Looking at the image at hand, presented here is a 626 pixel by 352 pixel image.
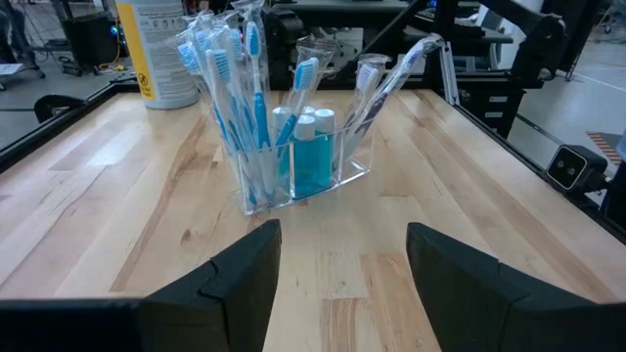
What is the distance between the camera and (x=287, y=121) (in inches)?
12.85

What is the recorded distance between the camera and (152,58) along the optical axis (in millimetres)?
580

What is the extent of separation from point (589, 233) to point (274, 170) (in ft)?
1.157

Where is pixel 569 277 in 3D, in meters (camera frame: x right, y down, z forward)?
(0.237, 0.092, 0.292)

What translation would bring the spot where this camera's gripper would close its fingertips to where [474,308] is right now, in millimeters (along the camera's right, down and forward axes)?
(25, 9, -41)

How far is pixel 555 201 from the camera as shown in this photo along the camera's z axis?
0.390 metres

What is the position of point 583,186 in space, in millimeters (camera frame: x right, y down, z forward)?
(331, 9, 387)

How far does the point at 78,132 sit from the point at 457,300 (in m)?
0.654

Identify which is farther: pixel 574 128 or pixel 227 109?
pixel 574 128

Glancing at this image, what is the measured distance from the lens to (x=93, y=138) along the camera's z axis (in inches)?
20.65

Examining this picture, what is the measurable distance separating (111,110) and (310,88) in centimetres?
52.9

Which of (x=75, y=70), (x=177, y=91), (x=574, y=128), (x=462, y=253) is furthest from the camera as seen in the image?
(x=75, y=70)

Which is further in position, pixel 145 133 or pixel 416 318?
pixel 145 133

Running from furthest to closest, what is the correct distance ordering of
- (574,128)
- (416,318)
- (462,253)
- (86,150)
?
(574,128)
(86,150)
(416,318)
(462,253)

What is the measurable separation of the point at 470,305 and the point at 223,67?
0.260 metres

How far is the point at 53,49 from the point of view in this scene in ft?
11.495

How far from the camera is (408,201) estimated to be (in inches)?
15.07

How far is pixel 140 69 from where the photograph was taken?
60.2 centimetres

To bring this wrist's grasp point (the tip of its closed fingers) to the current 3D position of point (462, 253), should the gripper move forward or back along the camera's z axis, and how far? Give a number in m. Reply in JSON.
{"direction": "back", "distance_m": 0.030}

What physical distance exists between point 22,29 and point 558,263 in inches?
193.56

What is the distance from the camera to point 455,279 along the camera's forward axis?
76mm

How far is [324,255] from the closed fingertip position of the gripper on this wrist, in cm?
21.2

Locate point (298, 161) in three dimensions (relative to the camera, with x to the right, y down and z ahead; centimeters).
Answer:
(-1.9, -2.0, 36.5)

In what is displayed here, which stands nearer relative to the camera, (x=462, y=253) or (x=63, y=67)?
(x=462, y=253)

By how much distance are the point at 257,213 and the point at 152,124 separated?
32.9 cm

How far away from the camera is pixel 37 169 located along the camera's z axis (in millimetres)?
446

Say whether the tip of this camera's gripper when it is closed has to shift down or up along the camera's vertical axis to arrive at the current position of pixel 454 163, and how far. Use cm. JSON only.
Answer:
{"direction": "up", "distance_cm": 4.2}
